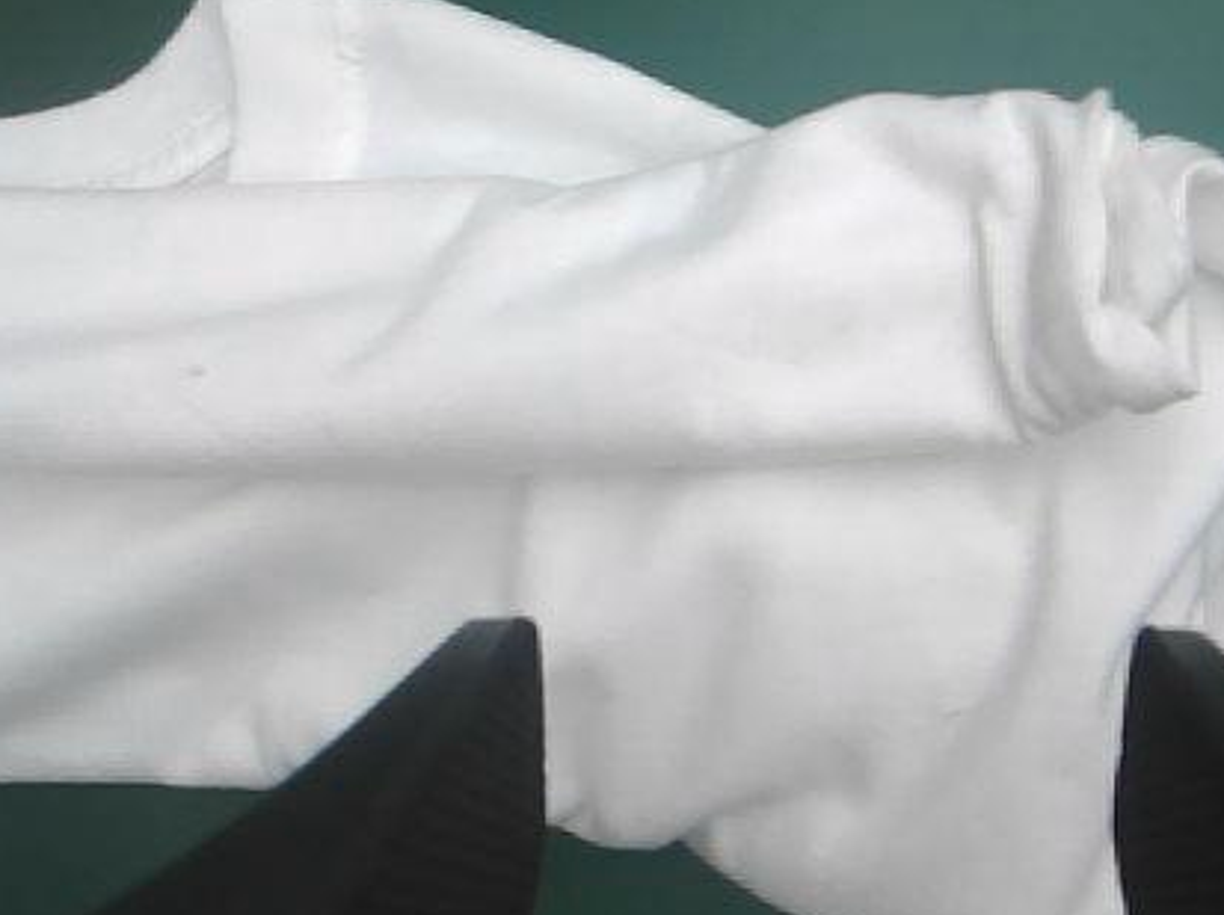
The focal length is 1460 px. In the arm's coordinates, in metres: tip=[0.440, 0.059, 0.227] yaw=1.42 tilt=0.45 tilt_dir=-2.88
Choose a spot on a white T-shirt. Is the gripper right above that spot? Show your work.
White T-shirt: pixel (315, 306)
Going straight down, the gripper lands at: (948, 587)
Gap right in the image ≈ -0.120 m
Gap up in the image ≈ 0.044 m
Image right, in the arm's axes = (cos(yaw), sin(yaw)) = (cos(1.42), sin(1.42)) = (0.150, 0.989)
Image up, in the arm's axes = (-sin(yaw), cos(yaw)) = (-0.989, 0.150)
Move = gap right × image right + gap up × image up = -0.120 × (0.150, 0.989) + 0.044 × (-0.989, 0.150) = (-0.062, -0.112) m
Goal = tip + move = (0.440, 0.059) + (-0.062, -0.112) = (0.378, -0.053) m
Distance to move = √((-0.062)² + (-0.112)²) = 0.128 m
Lined up (within 0.02 m)? 0.128 ≥ 0.02, so no
